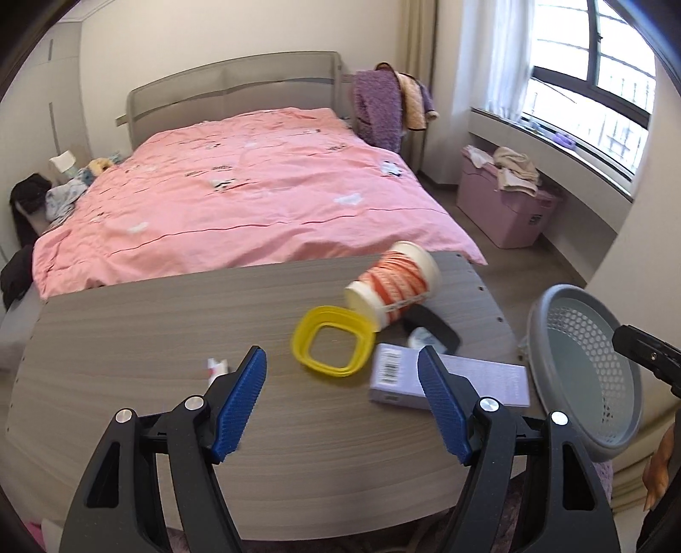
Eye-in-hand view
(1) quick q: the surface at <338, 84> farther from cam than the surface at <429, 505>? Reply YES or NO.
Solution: YES
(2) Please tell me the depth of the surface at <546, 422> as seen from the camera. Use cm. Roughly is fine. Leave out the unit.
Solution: 6
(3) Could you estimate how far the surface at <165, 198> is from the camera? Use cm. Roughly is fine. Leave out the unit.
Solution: 67
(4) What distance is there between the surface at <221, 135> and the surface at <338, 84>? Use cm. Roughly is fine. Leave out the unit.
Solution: 105
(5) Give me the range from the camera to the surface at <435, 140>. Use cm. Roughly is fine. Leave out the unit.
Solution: 179
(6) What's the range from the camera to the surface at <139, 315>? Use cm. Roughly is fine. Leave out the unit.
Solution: 27
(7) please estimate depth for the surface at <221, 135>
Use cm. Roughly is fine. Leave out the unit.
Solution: 137
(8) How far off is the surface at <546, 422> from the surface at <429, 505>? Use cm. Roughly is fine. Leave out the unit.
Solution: 15
